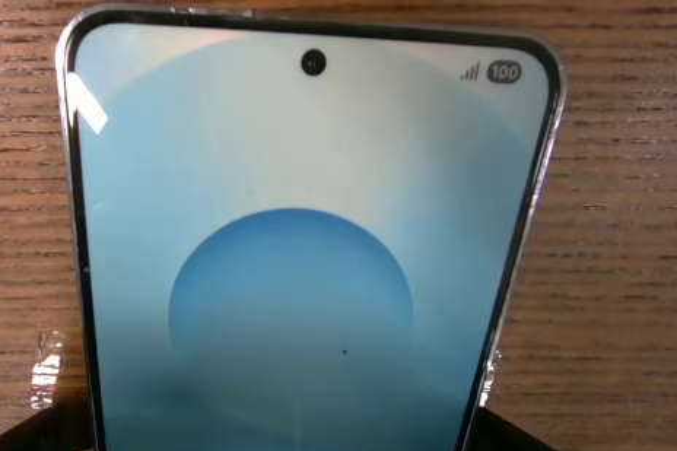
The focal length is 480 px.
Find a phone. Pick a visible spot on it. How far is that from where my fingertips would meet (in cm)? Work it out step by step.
Where the fingertips would meet: at (264, 432), depth: about 9.5 cm
Phone: at (308, 155), depth: about 6.9 cm
Forward = object depth - fingertip depth = 6.9 - 9.5 = -2.6 cm
Right of the fingertips: about 0.7 cm
Down from the fingertips: about -5.0 cm
Distance = sqrt(forward^2 + right^2 + down^2) = sqrt((-2.6)^2 + 0.7^2 + (-5.0)^2) = 5.7 cm
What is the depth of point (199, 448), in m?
0.087
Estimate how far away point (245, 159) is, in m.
0.069
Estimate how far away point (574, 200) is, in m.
0.080
